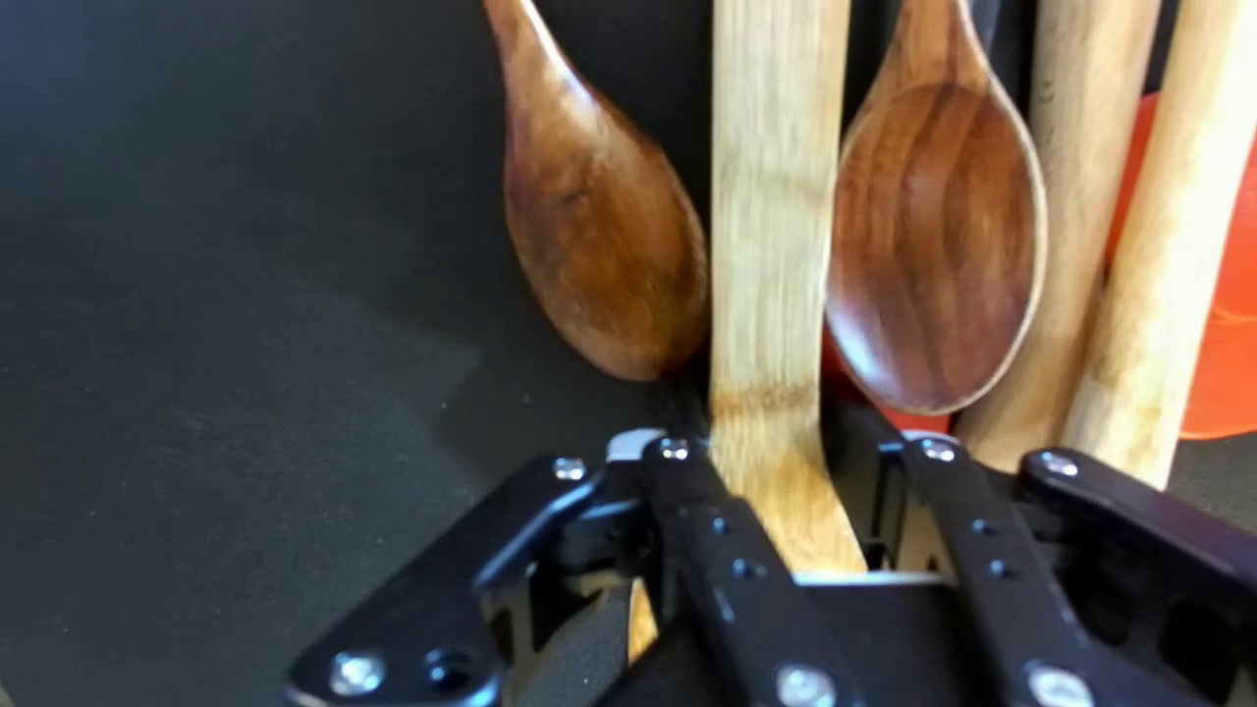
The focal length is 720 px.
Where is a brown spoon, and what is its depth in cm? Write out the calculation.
Pixel: (604, 227)
Edges: (508, 220), (656, 146)
Size in pixels = sqrt((656 - 508)^2 + (220 - 146)^2) = 165 px
True size: about 3.5 cm
Distance = focal length * true size / size in pixels = 720 * 3.5 / 165 = 15.3 cm
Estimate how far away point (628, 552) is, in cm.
12.1
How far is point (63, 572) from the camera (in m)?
0.194
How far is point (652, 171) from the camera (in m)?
0.150
